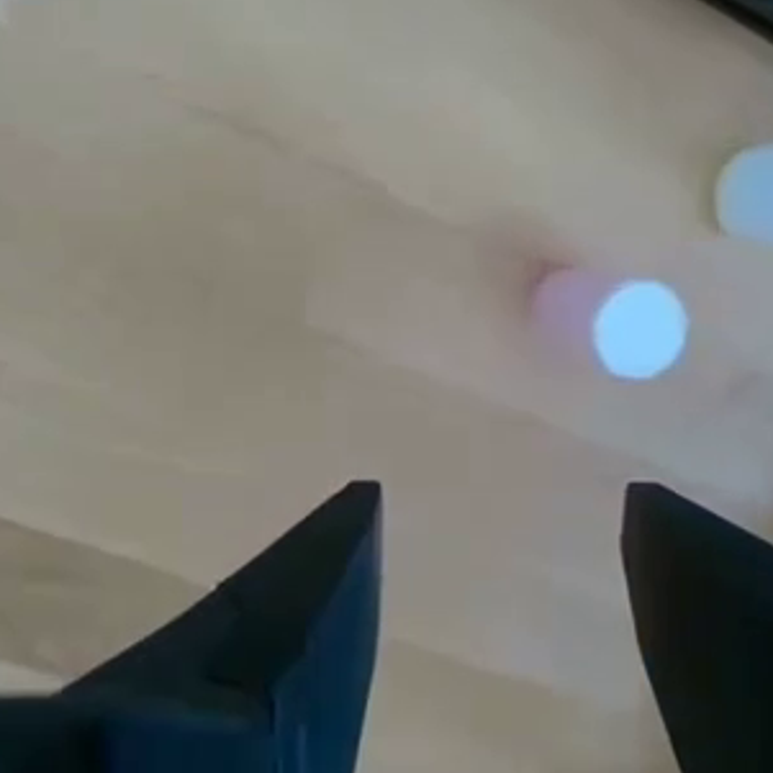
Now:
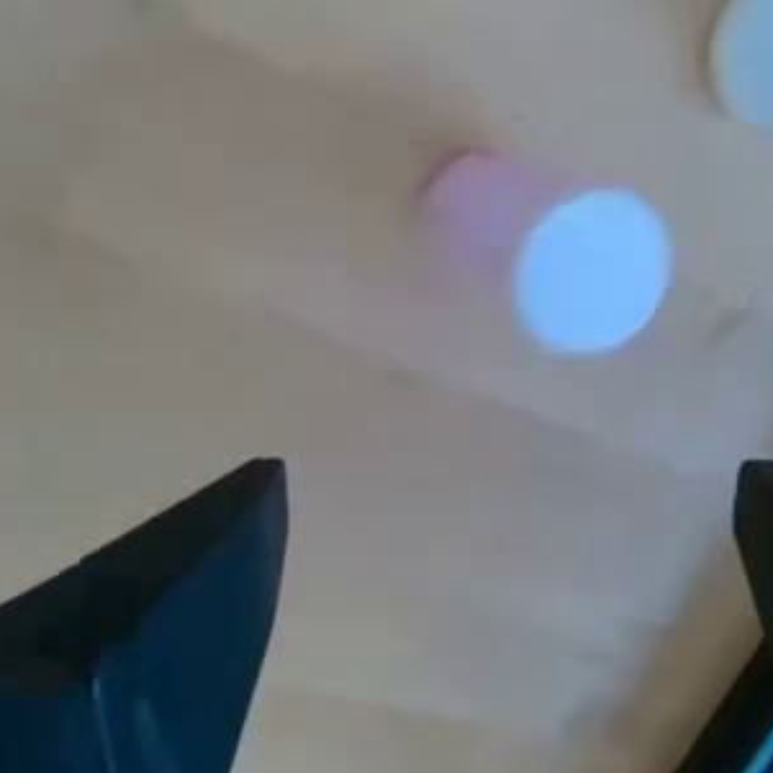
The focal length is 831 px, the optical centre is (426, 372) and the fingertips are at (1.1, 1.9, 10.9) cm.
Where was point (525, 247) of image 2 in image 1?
[593, 318]
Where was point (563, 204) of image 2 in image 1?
[615, 291]
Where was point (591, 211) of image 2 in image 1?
[633, 296]
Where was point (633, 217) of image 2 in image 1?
[658, 297]
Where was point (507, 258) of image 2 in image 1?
[580, 333]
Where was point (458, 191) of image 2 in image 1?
[548, 291]
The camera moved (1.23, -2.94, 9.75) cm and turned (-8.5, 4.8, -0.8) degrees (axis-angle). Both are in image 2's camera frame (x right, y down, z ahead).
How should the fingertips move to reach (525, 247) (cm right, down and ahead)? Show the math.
In image 1: (593, 318)
Lens distortion: small
Without the rotation = (593, 318) rotated by (8.5, -4.8, 0.8) degrees = (526, 195)
Disparity in y = 195 − 247 = -52 px
Pixels from centre = 195 − 372 = -177 px
Depth = (focal length × move down − pixels from centre × move ahead) / disparity = (831 × (-2.94) − (-177) × 9.75) / (-52) = (-2443.14 − (-1725.75)) / (-52) = -717.39 / (-52) = 13.8 cm
Right of the camera = (x − centre x) × depth / focal length = (525 − 426) × 13.8 / 831 = 1.6 cm
Down from the camera = (y − centre y) × depth / focal length = (247 − 372) × 13.8 / 831 = -2.1 cm
From the fingertips = (right, down, depth) − fingertips = (1.6, -2.1, 13.8) − (1.1, 1.9, 10.9) = (0.5, -4.0, 2.9) cm
Between the fingers? no
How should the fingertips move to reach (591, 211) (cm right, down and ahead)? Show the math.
In image 1: (633, 296)
Lens distortion: small
Without the rotation = (633, 296) rotated by (8.5, -4.8, 0.8) degrees = (566, 174)
Disparity in y = 174 − 211 = -37 px
Pixels from centre = 174 − 372 = -198 px
Depth = (focal length × move down − pixels from centre × move ahead) / disparity = (831 × (-2.94) − (-198) × 9.75) / (-37) = (-2443.14 − (-1930.5)) / (-37) = -512.64 / (-37) = 13.9 cm
Right of the camera = (x − centre x) × depth / focal length = (591 − 426) × 13.9 / 831 = 2.8 cm
Down from the camera = (y − centre y) × depth / focal length = (211 − 372) × 13.9 / 831 = -2.7 cm
From the fingertips = (right, down, depth) − fingertips = (2.8, -2.7, 13.9) − (1.1, 1.9, 10.9) = (1.7, -4.6, 3.0) cm
Between the fingers? no
